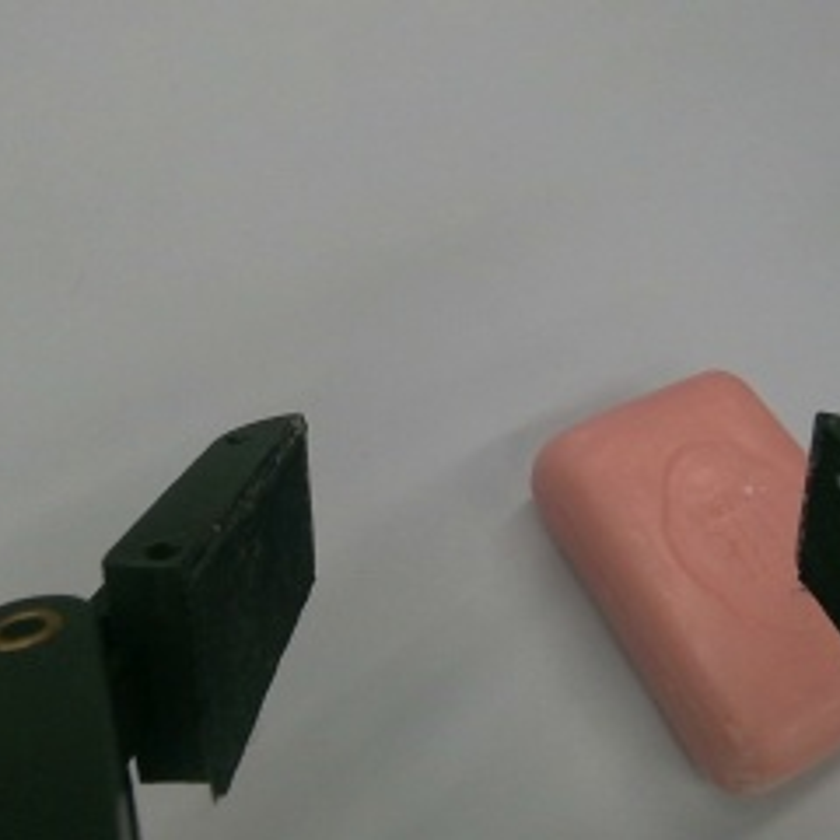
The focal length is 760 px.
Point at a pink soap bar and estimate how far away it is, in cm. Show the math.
Position in the image: (670, 481)
Endpoints: (624, 408), (836, 750)
Span in the image = sqrt((836 - 624)**2 + (750 - 408)**2) = 402 px
Physical span ~ 7.5 cm
Depth = focal length * physical span / span in the image = 760 * 7.5 / 402 = 14.2 cm
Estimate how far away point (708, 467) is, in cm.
15.6
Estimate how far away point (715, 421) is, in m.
0.163
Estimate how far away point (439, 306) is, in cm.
21.0
